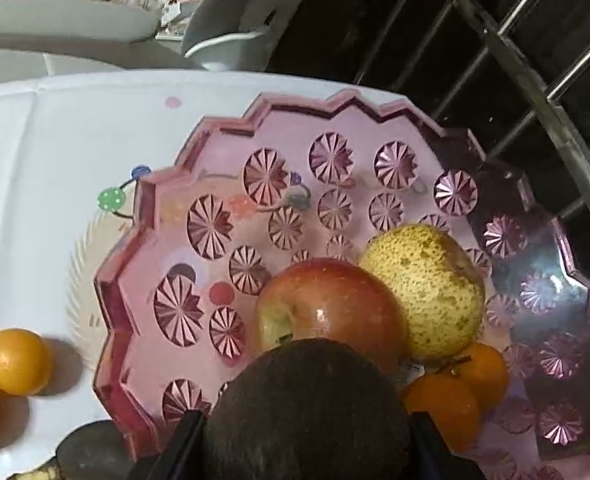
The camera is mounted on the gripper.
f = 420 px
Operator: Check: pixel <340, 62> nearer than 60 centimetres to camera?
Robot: No.
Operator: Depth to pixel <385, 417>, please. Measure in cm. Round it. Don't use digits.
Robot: Nine centimetres.
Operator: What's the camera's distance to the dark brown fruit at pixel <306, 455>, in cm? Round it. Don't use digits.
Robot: Eight centimetres.
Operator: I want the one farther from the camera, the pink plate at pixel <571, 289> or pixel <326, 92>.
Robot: Pixel <326, 92>.
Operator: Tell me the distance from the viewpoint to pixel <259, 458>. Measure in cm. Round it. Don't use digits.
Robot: Eight centimetres.
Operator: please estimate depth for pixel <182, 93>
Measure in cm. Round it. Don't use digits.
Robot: Twenty-nine centimetres.
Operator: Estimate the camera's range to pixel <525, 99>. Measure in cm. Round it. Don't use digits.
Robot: Thirty-nine centimetres.
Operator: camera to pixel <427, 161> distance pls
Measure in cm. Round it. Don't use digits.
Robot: Twenty-five centimetres.
